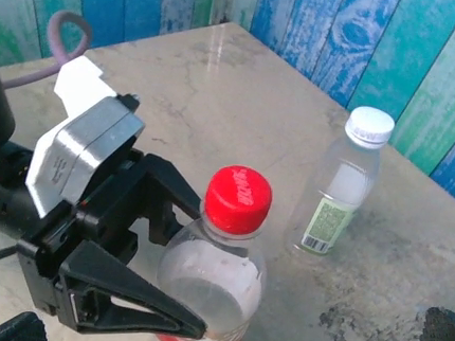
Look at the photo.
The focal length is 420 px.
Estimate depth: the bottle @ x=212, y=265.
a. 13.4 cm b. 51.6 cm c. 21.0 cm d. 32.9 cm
c.
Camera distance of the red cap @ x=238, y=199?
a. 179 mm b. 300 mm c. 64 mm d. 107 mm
a.
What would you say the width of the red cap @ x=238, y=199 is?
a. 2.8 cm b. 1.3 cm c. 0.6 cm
a.
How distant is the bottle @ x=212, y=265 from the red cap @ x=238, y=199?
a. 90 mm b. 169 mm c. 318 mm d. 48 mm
d.
